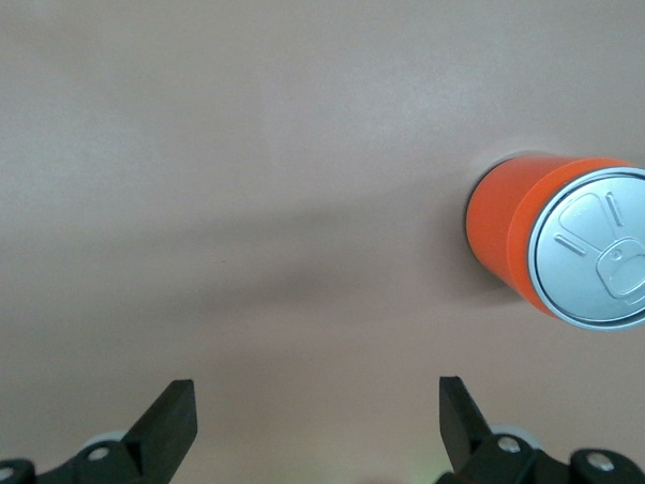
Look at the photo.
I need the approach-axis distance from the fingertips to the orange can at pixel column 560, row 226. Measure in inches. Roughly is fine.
9 inches
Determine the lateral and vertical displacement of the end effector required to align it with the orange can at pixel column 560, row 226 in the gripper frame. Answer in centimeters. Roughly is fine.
Right by 22 centimeters, up by 4 centimeters
